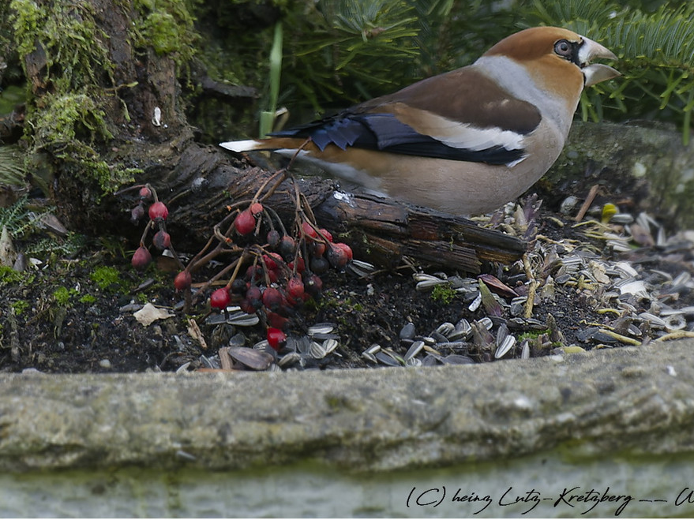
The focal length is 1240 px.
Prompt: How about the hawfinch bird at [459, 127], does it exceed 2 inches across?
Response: yes

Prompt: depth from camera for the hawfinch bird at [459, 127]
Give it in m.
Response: 0.542 meters

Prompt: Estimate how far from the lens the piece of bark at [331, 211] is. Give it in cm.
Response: 48.3 centimeters

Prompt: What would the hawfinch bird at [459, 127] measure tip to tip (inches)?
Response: 7.0 inches

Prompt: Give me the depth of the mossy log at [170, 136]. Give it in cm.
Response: 52.2 centimeters

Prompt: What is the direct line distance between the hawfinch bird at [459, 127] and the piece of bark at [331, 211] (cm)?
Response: 9.0 centimeters

